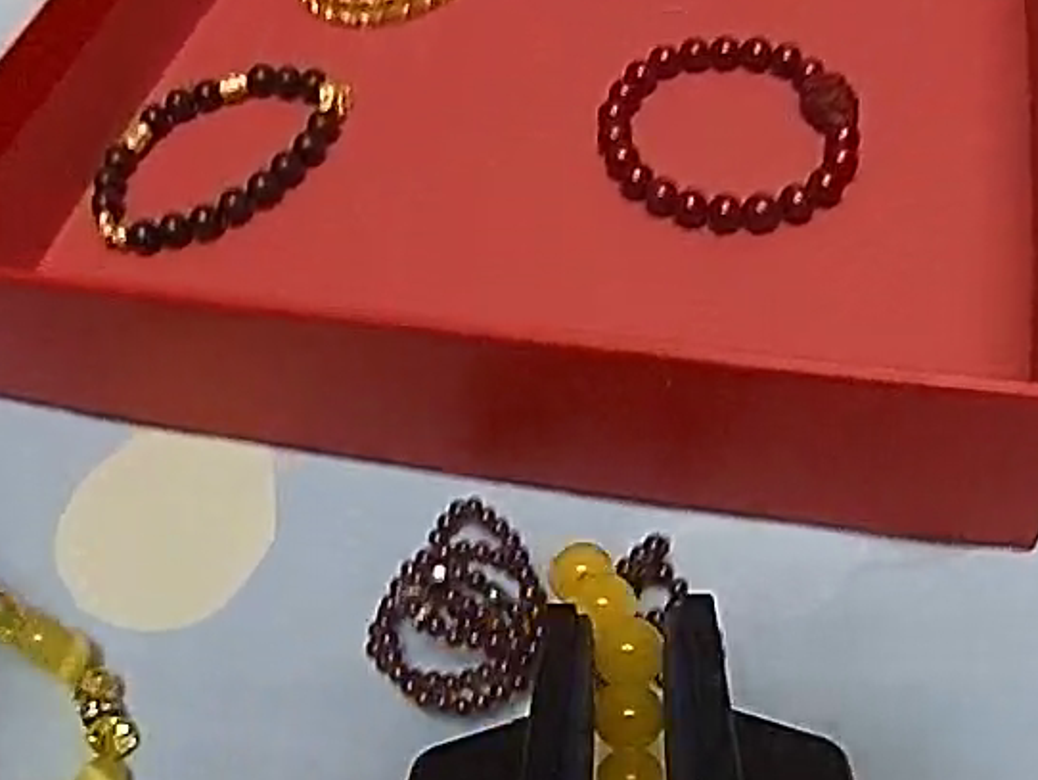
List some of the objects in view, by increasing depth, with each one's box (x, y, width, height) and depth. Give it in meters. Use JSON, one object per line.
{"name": "black bead bracelet", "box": [366, 498, 314, 219], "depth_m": 0.210}
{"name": "dark red bead bracelet", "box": [599, 36, 261, 198], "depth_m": 0.267}
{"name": "black bead bracelet", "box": [92, 63, 257, 192], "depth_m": 0.289}

